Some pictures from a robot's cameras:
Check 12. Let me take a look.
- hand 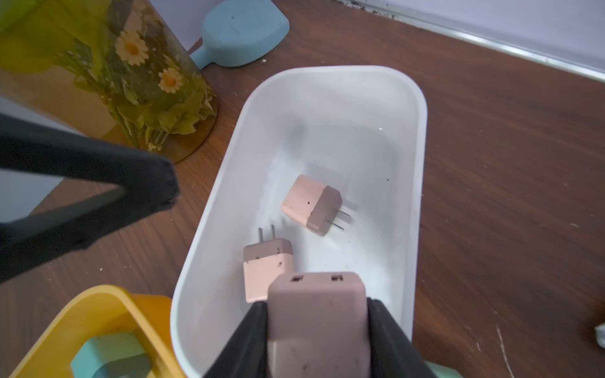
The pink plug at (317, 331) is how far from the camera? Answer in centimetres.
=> About 8.6 cm
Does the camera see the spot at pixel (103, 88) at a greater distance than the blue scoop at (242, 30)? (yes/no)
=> No
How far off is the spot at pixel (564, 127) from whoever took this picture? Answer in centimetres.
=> About 20.1 cm
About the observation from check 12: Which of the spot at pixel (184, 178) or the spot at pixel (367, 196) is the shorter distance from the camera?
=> The spot at pixel (367, 196)
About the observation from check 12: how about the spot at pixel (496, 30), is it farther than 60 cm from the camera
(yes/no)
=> No
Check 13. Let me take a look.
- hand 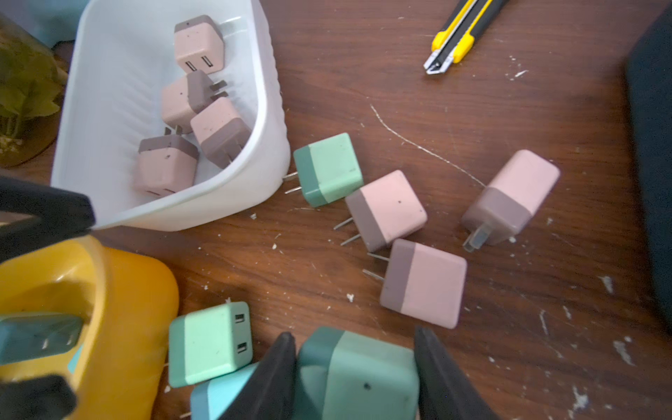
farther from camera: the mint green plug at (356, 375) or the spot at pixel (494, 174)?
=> The spot at pixel (494, 174)
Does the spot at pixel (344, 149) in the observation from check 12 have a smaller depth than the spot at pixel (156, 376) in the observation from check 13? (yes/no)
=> No
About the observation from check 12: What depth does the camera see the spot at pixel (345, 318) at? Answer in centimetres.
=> About 8.7 cm
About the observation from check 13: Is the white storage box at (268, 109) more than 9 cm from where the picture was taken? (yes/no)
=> Yes
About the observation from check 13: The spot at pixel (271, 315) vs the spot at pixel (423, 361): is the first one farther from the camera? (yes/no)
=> Yes
